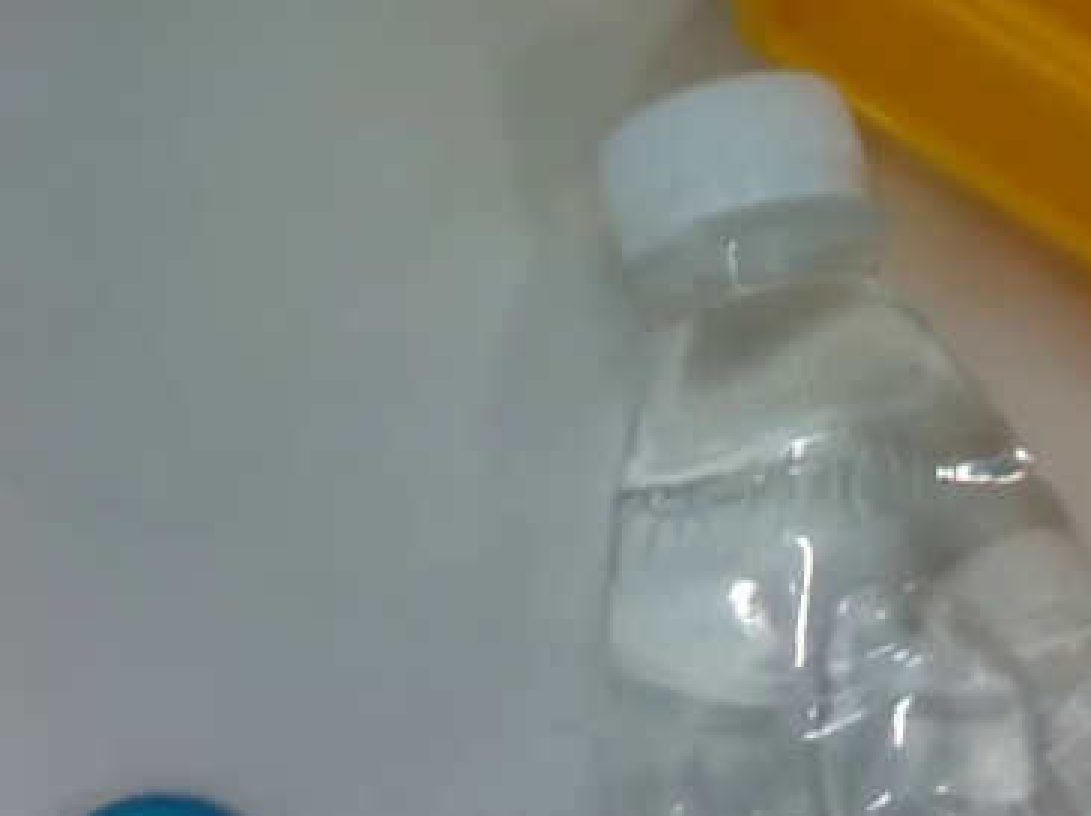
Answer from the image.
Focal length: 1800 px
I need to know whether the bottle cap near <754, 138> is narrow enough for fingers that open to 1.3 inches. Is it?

yes

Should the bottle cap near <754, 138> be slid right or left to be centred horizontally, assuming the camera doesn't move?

left

